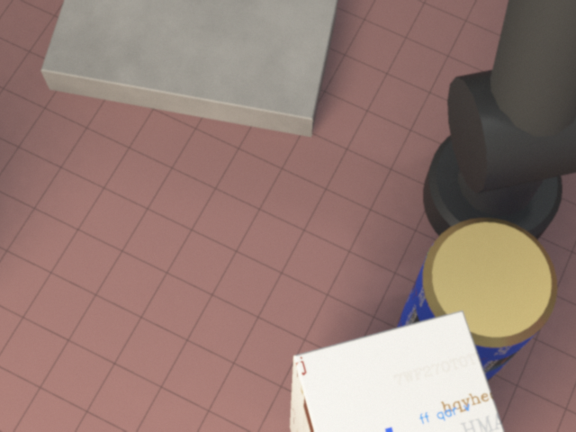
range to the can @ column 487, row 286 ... 45.8cm
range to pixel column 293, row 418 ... 49.1cm
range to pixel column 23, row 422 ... 55.5cm
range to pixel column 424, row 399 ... 37.6cm
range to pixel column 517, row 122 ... 46.9cm
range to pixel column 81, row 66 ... 60.9cm
